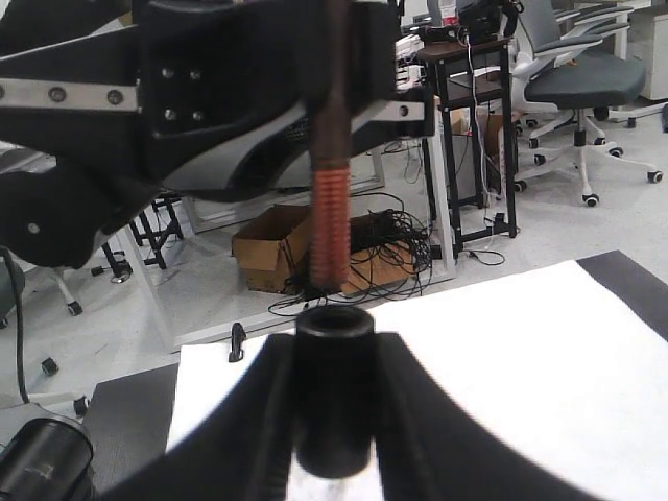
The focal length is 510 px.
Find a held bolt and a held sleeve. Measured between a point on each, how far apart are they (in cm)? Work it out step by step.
Held bolt: pixel (332, 208), depth ≈ 10.8 cm
Held sleeve: pixel (335, 416), depth ≈ 10.6 cm
Offset across the image ≈ 4.3 cm
Depth offset = 10.8 - 10.6 = 0.2 cm
Straight-line distance = sqrt(offset across the image^2 + depth offset^2) = sqrt(4.3^2 + 0.2^2) = 4.3 cm
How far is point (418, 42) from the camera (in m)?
1.975
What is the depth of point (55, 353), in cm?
221.0
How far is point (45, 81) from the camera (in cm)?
15.0
